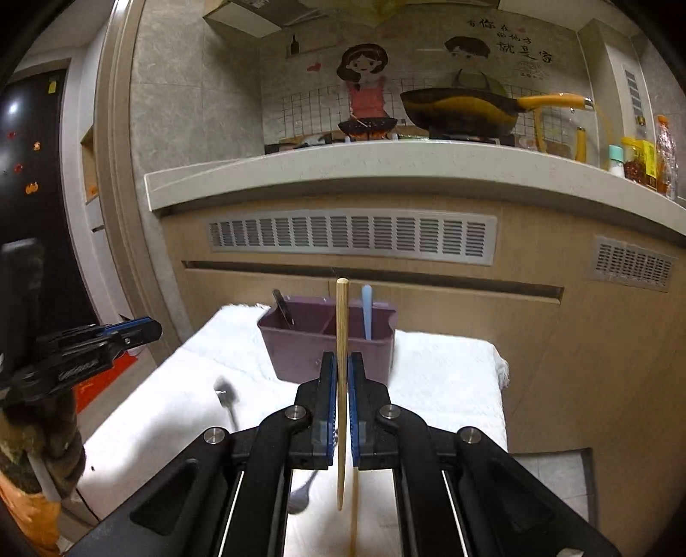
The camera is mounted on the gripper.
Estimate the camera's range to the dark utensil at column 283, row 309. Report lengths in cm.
40.6 cm

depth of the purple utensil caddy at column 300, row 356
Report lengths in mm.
356 mm

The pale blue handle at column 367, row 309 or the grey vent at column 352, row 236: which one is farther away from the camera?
the grey vent

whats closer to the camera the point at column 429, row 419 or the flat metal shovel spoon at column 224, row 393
the point at column 429, row 419

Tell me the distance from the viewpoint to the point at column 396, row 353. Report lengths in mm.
432 mm

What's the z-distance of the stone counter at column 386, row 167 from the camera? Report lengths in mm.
350 mm

